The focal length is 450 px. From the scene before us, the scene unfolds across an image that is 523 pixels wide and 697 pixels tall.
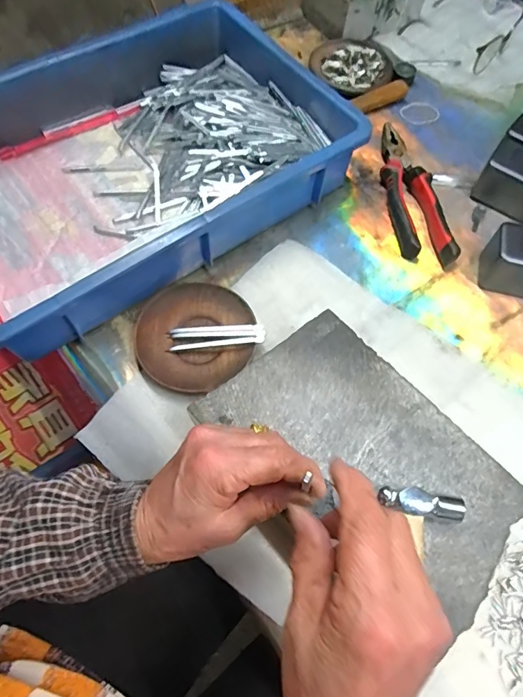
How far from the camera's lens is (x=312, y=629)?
0.602 feet

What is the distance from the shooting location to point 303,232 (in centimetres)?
51.7

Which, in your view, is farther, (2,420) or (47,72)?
(2,420)

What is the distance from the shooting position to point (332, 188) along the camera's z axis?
21.10 inches

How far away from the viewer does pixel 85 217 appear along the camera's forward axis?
51.6 centimetres

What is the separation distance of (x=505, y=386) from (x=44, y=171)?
0.547 metres

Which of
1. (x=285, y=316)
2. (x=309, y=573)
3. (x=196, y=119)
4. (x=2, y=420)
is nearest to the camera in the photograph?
(x=309, y=573)

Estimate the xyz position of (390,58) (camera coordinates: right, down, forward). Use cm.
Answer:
(18.1, -39.8, 65.5)

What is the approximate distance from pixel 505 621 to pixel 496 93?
644 millimetres

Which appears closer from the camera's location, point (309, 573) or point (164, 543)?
point (309, 573)

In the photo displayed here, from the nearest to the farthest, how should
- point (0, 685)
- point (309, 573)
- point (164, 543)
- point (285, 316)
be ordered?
point (309, 573) → point (164, 543) → point (0, 685) → point (285, 316)

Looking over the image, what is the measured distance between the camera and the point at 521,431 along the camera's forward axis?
40.7 cm

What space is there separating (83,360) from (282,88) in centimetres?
38.6

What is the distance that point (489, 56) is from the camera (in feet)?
2.173

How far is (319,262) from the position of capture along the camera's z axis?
49.4 cm

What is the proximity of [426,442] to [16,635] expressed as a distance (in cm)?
35.7

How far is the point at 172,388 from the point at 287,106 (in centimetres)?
36.3

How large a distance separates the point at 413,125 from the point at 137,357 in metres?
0.469

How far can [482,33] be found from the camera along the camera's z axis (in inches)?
27.50

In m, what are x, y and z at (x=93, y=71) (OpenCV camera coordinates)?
(-0.186, -0.305, 0.540)

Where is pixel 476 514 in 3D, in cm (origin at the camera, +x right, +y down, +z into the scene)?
(16.0, 12.4, 31.6)

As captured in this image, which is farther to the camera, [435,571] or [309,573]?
[435,571]

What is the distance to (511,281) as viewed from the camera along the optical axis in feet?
1.514
